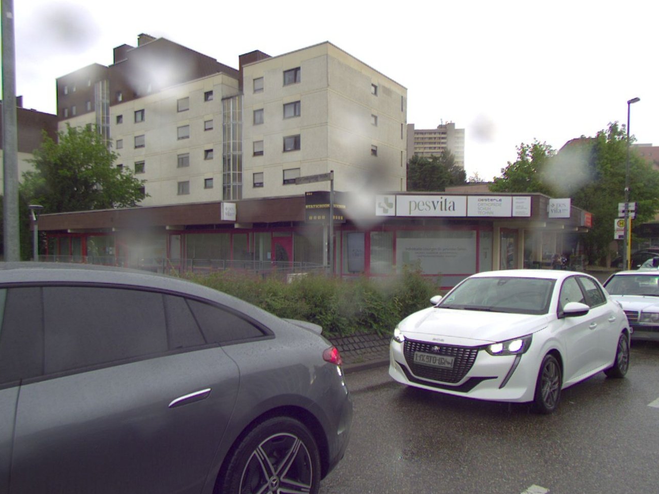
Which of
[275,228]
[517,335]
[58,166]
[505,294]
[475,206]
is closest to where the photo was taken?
[517,335]

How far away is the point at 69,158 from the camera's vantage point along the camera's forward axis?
127ft

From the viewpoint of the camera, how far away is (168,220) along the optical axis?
26.8m

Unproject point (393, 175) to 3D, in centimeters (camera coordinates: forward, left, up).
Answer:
(5114, -617, 679)

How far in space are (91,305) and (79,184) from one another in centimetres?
4081

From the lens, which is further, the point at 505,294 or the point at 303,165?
the point at 303,165

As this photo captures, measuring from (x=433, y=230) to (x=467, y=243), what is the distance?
1.57 m

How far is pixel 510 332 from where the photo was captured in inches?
207

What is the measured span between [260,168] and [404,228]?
81.1 feet

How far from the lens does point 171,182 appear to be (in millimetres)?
50791

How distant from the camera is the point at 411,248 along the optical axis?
73.1ft

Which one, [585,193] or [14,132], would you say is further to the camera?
[585,193]

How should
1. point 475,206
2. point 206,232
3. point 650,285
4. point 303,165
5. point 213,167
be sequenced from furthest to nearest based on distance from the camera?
point 213,167 → point 303,165 → point 206,232 → point 475,206 → point 650,285

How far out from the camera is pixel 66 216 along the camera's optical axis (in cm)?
3229

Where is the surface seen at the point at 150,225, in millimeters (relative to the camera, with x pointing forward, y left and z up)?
(29412, 10780, 1277)

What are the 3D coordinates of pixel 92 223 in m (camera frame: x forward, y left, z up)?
(30.71, 15.12, 1.45)

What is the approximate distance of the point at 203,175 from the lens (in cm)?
4831

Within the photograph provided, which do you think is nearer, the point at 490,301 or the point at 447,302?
the point at 447,302

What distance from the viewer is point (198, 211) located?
1007 inches

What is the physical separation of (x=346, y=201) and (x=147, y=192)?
3787cm

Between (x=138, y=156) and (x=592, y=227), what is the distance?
43.1m

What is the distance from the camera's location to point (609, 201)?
39530mm

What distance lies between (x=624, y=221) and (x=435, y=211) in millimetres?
18023
